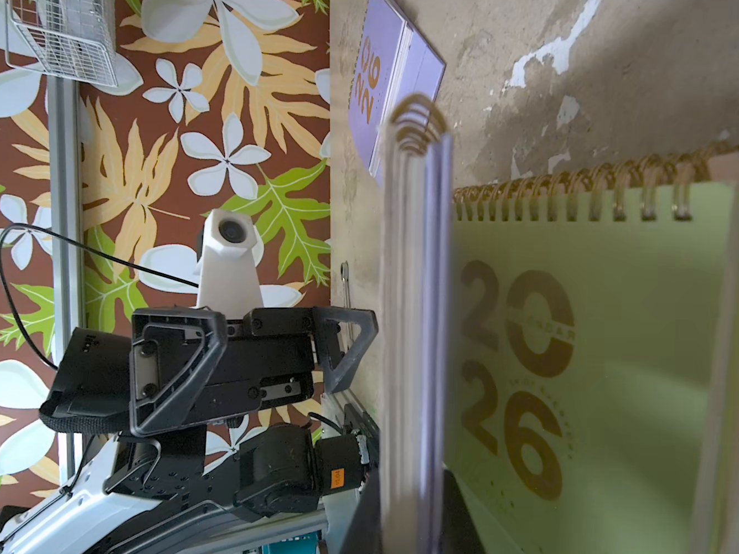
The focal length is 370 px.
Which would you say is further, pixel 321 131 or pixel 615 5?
pixel 321 131

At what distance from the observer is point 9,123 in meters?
0.62

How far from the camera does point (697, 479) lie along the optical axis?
0.08m

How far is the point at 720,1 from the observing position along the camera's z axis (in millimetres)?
117

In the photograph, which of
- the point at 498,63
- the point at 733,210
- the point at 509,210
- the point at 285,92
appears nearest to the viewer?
the point at 733,210

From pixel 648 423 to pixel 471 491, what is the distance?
110mm

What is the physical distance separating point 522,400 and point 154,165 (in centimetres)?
72.8

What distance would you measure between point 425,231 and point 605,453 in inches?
3.56

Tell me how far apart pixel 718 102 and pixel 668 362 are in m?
0.10

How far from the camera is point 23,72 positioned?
0.63 m

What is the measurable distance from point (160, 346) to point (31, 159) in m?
0.59

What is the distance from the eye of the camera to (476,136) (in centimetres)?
25.9

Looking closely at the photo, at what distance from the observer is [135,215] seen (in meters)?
0.68

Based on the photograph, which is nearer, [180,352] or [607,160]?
[607,160]

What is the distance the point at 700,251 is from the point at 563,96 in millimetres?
134

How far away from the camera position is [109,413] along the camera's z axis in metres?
0.29

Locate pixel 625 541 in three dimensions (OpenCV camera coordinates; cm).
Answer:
(7.5, 7.2, 10.1)

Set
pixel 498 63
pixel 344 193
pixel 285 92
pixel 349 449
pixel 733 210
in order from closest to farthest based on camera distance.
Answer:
pixel 733 210, pixel 498 63, pixel 349 449, pixel 344 193, pixel 285 92

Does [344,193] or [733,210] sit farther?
[344,193]

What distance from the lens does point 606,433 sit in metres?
0.11

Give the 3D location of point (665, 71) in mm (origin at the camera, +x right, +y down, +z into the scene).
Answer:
(116, -75, 135)

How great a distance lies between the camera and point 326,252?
79.0cm

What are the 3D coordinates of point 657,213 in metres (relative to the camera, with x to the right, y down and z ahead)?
(0.074, -0.015, 0.088)
